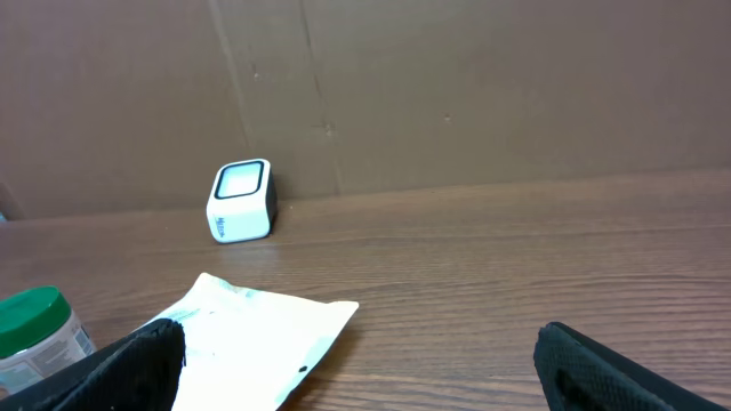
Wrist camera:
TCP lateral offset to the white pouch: 0.093 metres left
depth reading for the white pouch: 0.331 metres
